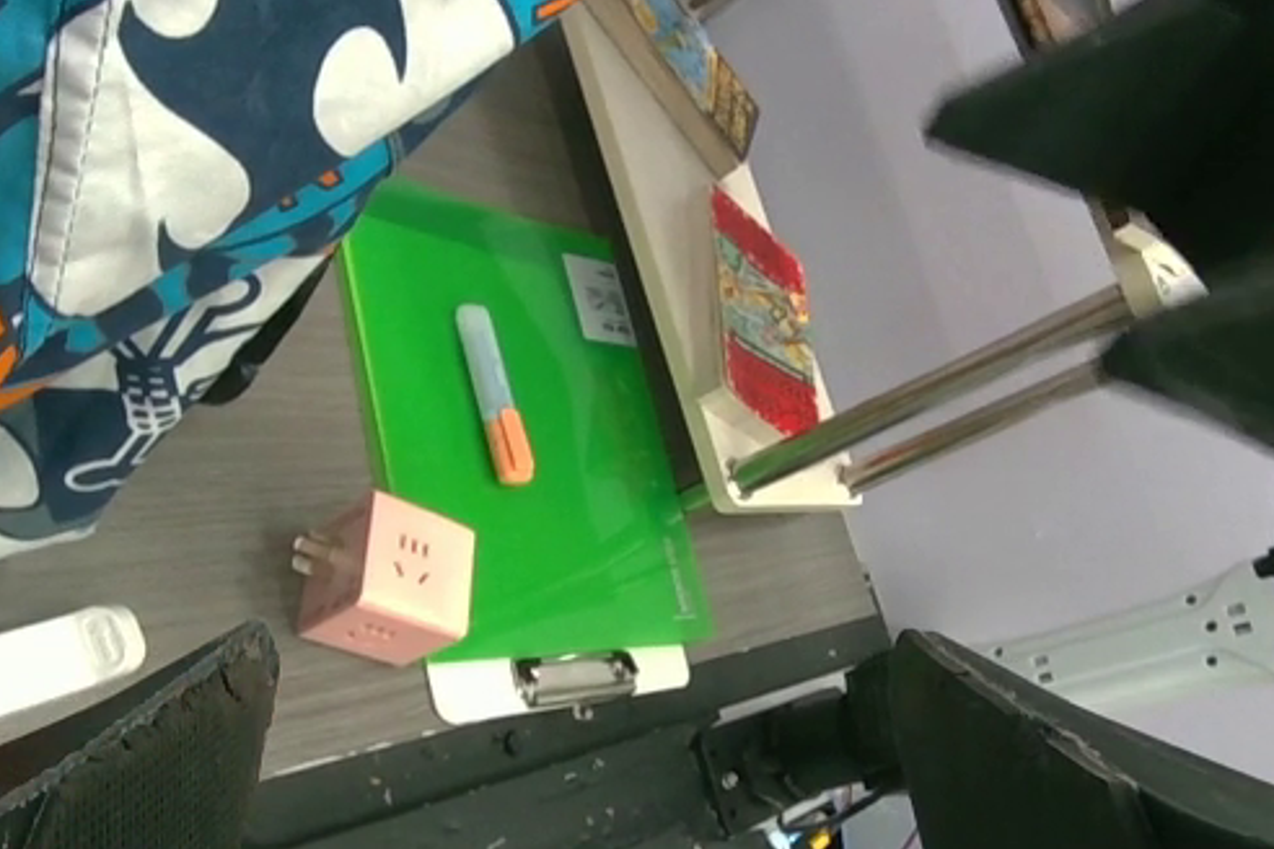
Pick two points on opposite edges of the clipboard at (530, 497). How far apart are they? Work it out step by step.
Real size ≈ 34.2 cm
Edge pixels: (450, 199), (585, 701)
Apparent size = √((585 - 450)² + (701 - 199)²) = 520 px
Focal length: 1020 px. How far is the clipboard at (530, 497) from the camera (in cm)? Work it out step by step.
Depth = focal length · real size / apparent size = 1020 · 34.2 / 520 = 67.1 cm
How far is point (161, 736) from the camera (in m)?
0.106
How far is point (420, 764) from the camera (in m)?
0.512
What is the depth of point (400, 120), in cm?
21.9
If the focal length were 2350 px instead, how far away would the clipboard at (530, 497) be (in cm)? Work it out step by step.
Depth = focal length · real size / apparent size = 2350 · 34.2 / 520 = 154.6 cm
